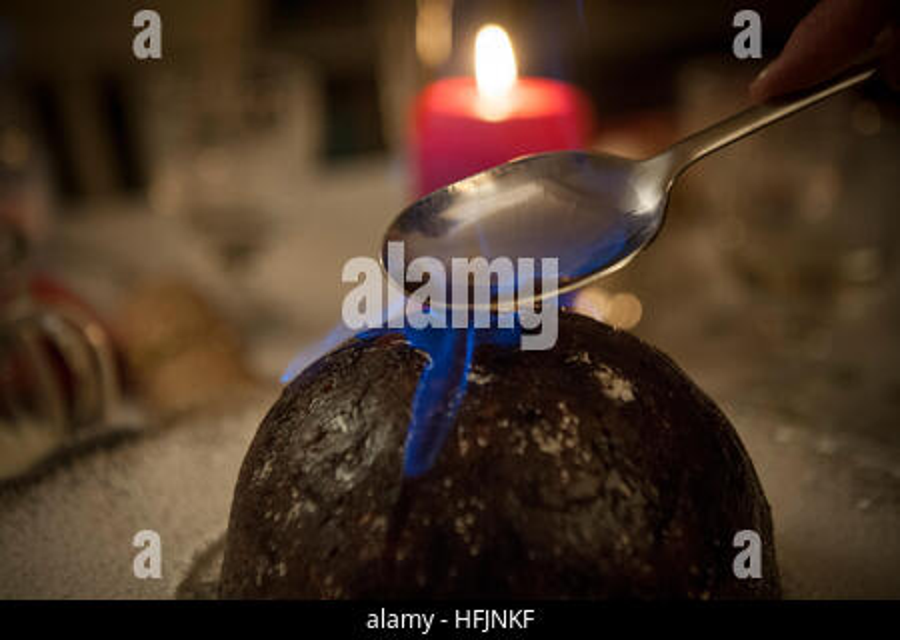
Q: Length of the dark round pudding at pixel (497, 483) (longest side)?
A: about 11.8 centimetres
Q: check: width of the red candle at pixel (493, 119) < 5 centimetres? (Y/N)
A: N
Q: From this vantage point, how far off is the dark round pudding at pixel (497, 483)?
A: about 30.9 centimetres
